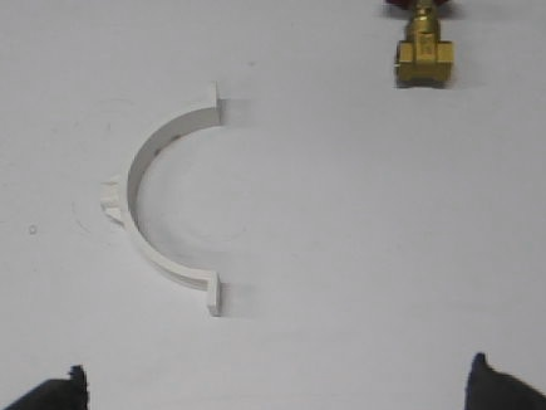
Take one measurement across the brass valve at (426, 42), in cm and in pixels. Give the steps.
Real size ≈ 3.2 cm
Opposite edges: (401, 42), (451, 42)
Apparent size = 451 − 401 = 50 px
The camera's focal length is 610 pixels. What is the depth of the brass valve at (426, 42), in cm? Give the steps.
Distance from the camera = focal length × real size / apparent size = 610 × 3.2 / 50 = 39.0 cm
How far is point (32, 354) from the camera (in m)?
0.358
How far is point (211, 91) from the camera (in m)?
0.408
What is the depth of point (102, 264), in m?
0.378
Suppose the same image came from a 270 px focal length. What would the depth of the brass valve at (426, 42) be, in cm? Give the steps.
Distance from the camera = focal length × real size / apparent size = 270 × 3.2 / 50 = 17.3 cm
